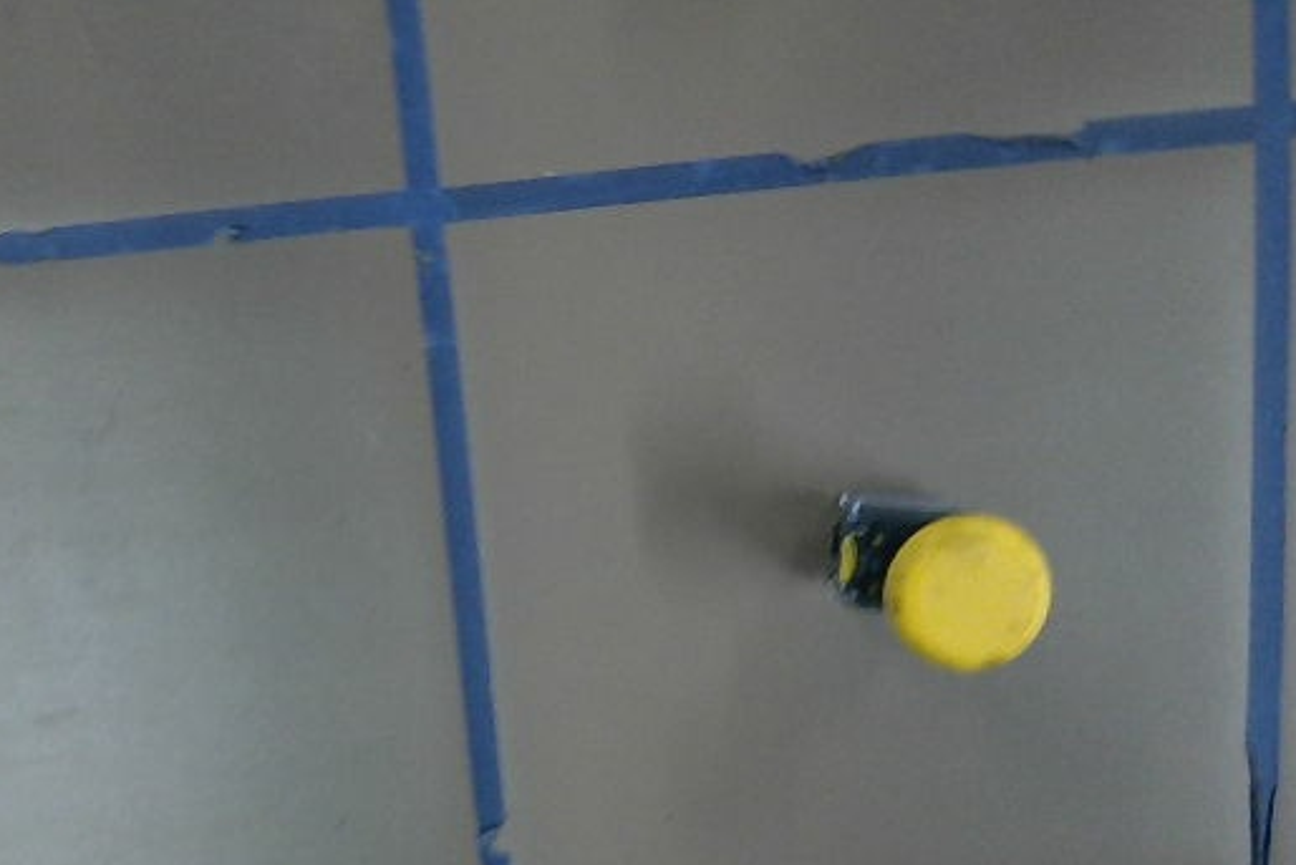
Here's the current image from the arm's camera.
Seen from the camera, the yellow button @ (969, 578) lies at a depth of 27.9 cm.
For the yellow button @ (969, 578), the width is 3.9 cm.
